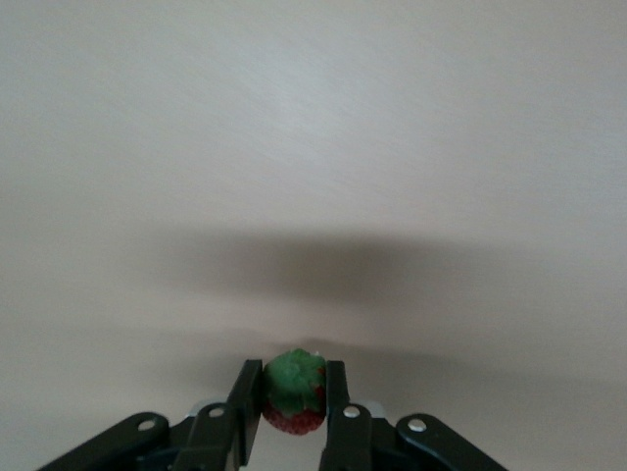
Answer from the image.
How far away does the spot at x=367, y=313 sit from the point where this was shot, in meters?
0.184
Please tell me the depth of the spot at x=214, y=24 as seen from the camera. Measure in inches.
6.6
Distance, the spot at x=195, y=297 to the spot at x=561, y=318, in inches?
7.0
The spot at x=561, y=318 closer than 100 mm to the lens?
no
